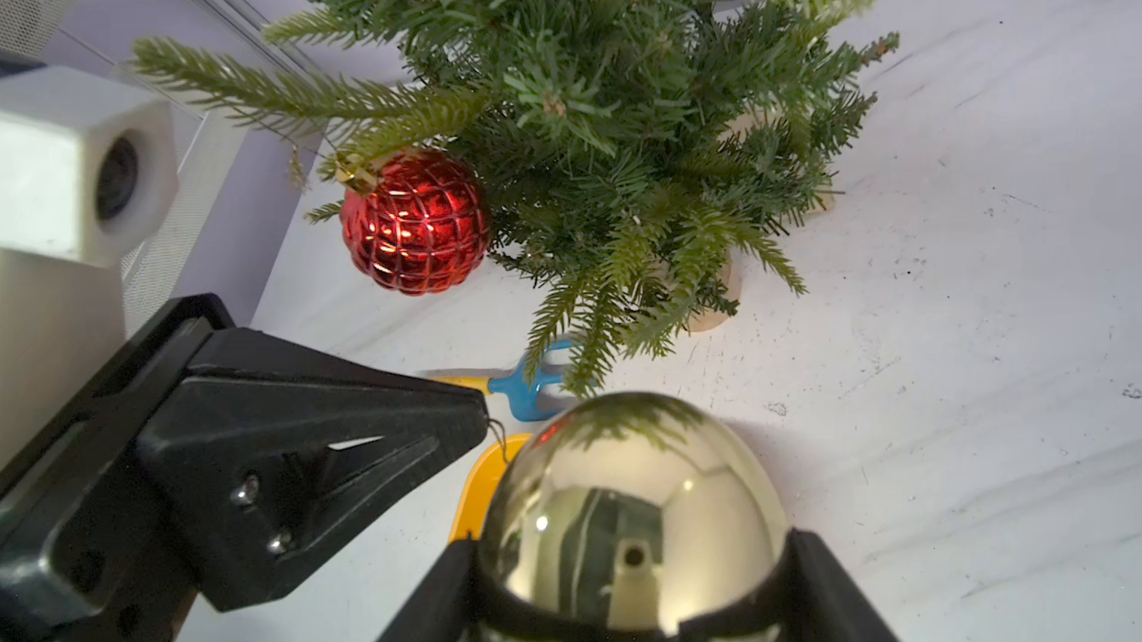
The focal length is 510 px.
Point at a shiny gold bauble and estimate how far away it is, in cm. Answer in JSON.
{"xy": [635, 532], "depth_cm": 7.9}
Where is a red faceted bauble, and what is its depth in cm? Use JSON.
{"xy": [415, 228], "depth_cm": 19.9}
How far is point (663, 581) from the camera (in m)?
0.076
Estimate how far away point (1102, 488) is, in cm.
31.9
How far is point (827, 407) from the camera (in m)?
0.395
